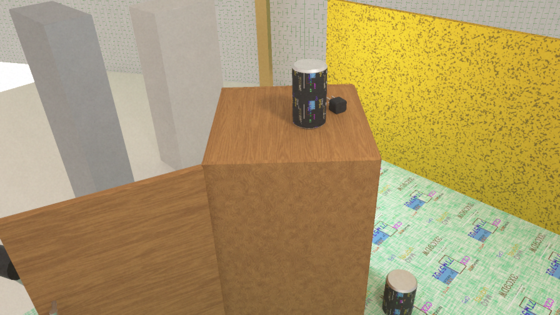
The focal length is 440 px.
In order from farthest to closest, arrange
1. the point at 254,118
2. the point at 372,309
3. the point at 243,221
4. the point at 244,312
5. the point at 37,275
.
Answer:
the point at 372,309 > the point at 244,312 > the point at 254,118 > the point at 243,221 > the point at 37,275

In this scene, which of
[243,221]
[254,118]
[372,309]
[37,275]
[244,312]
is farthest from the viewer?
[372,309]

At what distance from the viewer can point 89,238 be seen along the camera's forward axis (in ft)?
2.36

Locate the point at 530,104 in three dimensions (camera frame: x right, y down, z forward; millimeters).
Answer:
(703, -148, 1228)

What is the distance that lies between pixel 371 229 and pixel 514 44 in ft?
2.41

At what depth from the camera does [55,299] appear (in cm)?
74.7

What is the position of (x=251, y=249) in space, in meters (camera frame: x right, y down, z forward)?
(-0.056, 0.182, 0.864)

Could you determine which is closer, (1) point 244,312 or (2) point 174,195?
(2) point 174,195

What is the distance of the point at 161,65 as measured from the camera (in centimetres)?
280.3

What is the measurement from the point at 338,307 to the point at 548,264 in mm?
679

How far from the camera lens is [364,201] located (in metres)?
0.80

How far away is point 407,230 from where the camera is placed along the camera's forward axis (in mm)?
1359

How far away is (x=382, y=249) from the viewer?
129.2 cm

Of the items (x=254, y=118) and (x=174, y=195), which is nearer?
(x=174, y=195)

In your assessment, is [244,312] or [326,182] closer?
[326,182]

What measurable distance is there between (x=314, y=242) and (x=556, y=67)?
2.698ft

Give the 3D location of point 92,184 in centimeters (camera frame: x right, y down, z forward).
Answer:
(-99.9, 14.2, 233.5)

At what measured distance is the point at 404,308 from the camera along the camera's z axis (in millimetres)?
1055

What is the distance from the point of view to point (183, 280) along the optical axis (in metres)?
0.85

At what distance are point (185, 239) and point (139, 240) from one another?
8.4cm

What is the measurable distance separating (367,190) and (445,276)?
1.883 feet

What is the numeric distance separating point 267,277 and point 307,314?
149 millimetres

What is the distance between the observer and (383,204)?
4.824ft
